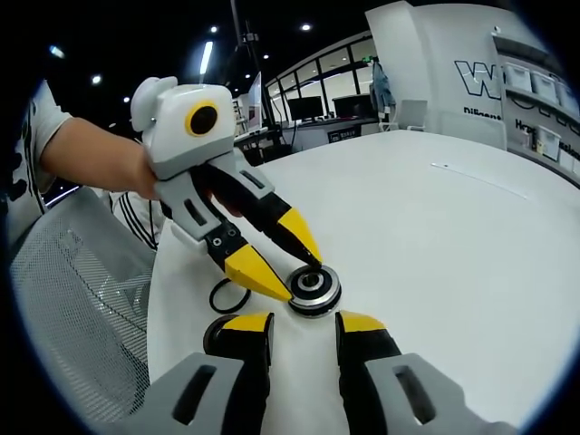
Prompt: What's the distance from my viewpoint to the held wheel seen at (x=314, y=288)?
Response: Somewhere near 13.0 cm.

Prompt: need distance point (x=195, y=80) to the held wheel seen at (x=314, y=288)
Response: roughly 456.4 cm

Prompt: Work out how far point (x=323, y=186) is from point (x=168, y=107).
Response: They're about 28.8 cm apart.

Prompt: how far is it point (x=364, y=63) to point (x=433, y=117)
Response: It's about 185.6 cm.

Prompt: Distance of point (x=323, y=186) from the lens?
Response: 34.3 cm from the camera.

Prompt: Which one's further back, point (x=433, y=117) or point (x=330, y=225)?
Response: Point (x=433, y=117) is further.

Prompt: Determine the distance from point (x=392, y=119) to point (x=330, y=225).
Response: I'd say 243.6 cm.

